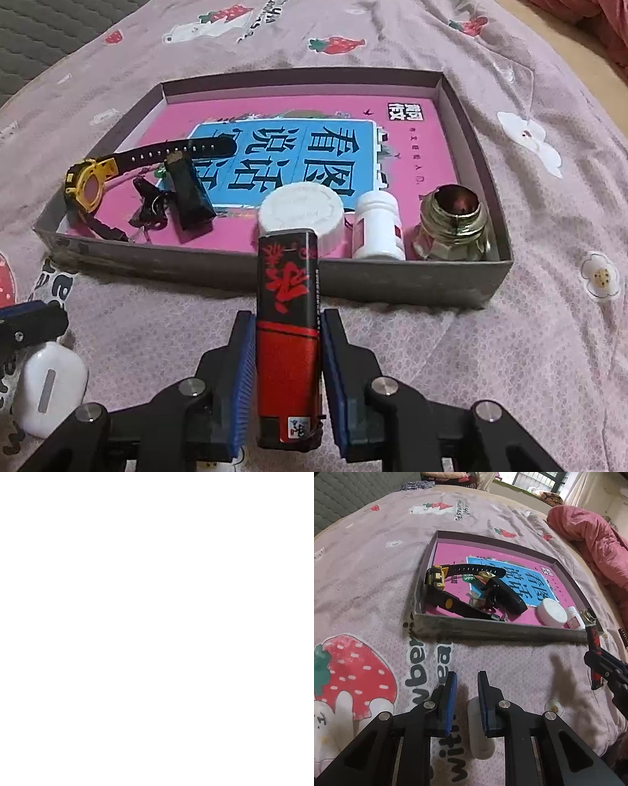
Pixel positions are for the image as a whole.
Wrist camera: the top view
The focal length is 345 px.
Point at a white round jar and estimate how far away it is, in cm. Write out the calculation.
Location: (300, 210)
Edges: (264, 200), (344, 229)
Size in the image = √((344 − 264)² + (229 − 200)²) = 85 px
Real size ≈ 5.0 cm
Depth = focal length × real size ÷ size in the image = 345 × 5.0 ÷ 85 = 20.3 cm
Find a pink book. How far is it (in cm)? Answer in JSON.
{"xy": [203, 115], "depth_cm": 32.8}
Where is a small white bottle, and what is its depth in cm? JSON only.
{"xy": [377, 226], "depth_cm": 16.6}
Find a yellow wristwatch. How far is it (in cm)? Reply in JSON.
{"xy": [87, 182], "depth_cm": 22.9}
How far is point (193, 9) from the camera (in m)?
0.60
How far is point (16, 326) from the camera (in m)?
0.12
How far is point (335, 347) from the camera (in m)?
0.10
